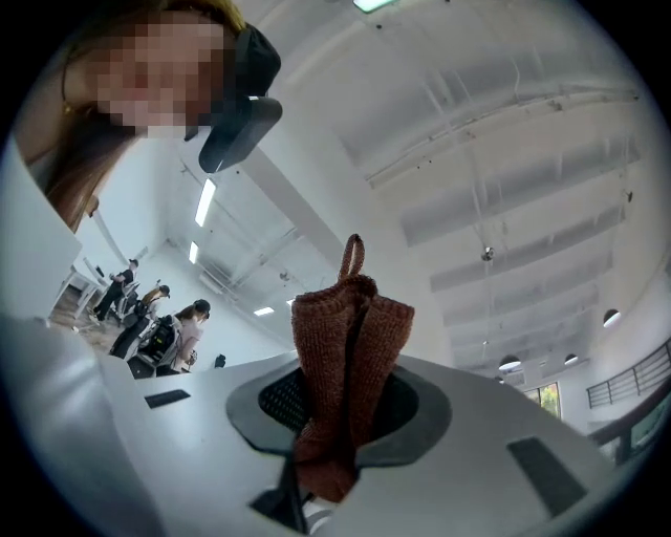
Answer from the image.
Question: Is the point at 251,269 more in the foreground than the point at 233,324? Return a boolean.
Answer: true

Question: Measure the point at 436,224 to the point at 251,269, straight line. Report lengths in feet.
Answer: approx. 16.0 ft

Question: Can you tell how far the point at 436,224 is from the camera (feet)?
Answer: approx. 7.7 ft

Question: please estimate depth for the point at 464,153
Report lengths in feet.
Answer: approx. 4.7 ft

